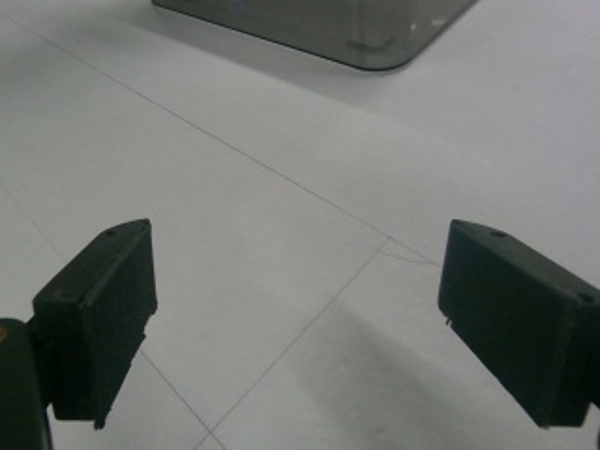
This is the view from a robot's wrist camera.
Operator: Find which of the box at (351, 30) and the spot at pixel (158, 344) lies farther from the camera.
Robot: The box at (351, 30)
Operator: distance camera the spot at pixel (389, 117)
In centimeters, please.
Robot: 20.2cm
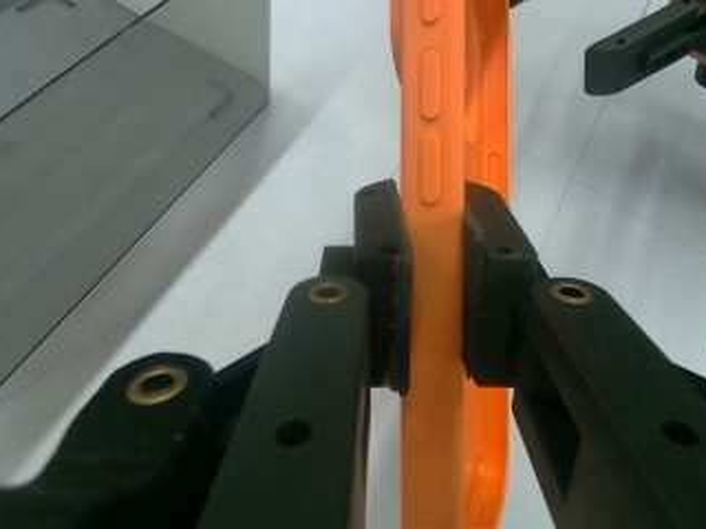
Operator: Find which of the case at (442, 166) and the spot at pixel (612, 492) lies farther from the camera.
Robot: The case at (442, 166)
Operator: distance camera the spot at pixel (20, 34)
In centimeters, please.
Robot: 27.2cm
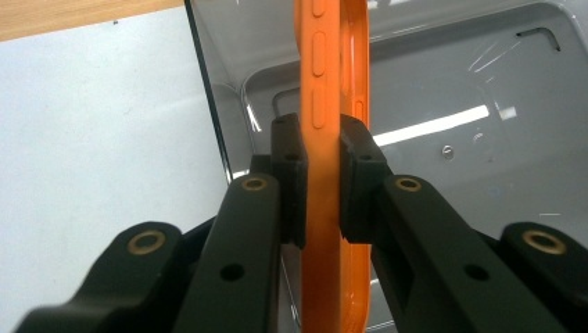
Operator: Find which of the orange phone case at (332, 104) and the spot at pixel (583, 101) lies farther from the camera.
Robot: The spot at pixel (583, 101)
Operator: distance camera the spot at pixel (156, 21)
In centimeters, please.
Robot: 19.7cm
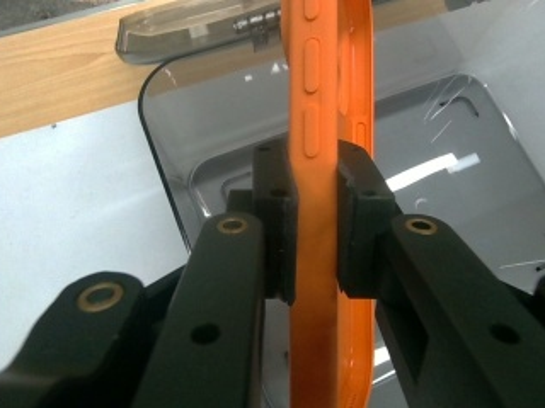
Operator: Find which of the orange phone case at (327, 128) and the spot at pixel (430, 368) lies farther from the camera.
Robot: The orange phone case at (327, 128)
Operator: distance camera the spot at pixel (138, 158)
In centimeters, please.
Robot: 23.8cm
